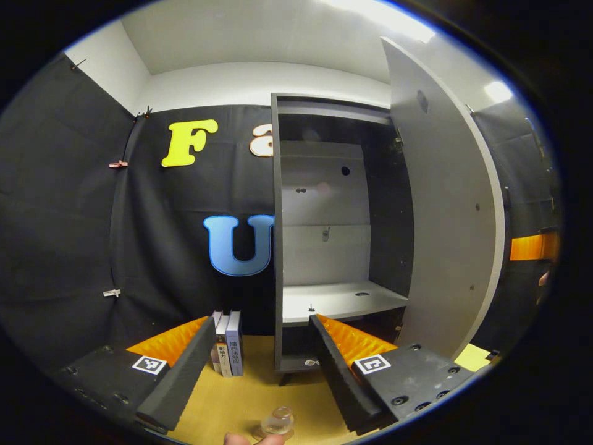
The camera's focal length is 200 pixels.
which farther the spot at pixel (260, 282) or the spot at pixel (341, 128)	the spot at pixel (260, 282)
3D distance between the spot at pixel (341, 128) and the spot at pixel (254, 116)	23.0 in
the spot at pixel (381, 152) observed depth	24.3 in
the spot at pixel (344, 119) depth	19.7 in
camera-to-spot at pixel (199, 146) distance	32.2 in
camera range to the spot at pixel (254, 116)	36.0 in
